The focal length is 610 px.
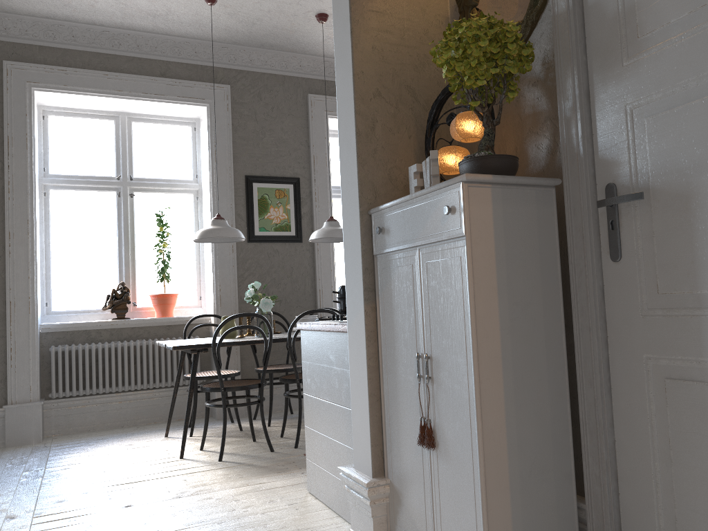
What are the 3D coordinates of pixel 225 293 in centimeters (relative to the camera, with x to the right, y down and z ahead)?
(-137, 25, 540)

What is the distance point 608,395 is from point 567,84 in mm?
947

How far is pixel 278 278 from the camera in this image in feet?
18.5

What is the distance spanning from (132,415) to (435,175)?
421cm

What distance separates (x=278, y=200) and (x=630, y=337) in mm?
4375

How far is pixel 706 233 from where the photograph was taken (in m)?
1.52

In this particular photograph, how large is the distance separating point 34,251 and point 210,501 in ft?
9.41

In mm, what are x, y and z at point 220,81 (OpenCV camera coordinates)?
(-1447, -1665, 5555)

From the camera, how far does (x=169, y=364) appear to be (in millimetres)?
5278

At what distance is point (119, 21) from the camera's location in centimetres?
492

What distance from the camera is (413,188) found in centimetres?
224

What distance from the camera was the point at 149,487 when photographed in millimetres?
3331

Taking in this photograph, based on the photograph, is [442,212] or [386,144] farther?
[386,144]

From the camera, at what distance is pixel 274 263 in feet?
18.5

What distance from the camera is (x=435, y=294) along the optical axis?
6.32 ft

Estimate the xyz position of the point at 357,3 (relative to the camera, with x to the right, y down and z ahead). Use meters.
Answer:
(-0.09, -1.02, 2.39)

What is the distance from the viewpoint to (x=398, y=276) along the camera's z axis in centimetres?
215

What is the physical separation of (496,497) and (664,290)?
74 centimetres

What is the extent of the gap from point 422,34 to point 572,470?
1.75 meters

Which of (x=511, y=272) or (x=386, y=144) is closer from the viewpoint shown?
(x=511, y=272)

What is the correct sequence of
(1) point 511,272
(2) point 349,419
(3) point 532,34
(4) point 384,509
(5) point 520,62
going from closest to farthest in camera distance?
(1) point 511,272 → (5) point 520,62 → (3) point 532,34 → (4) point 384,509 → (2) point 349,419

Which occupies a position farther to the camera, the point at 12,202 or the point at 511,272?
the point at 12,202

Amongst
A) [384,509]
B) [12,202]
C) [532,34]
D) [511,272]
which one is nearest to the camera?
[511,272]
